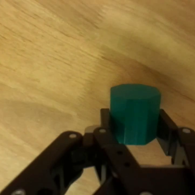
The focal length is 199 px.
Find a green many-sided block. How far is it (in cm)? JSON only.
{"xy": [135, 116], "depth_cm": 14.3}
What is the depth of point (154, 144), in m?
0.206
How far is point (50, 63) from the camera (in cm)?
18.7
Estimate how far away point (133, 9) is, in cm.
16.3
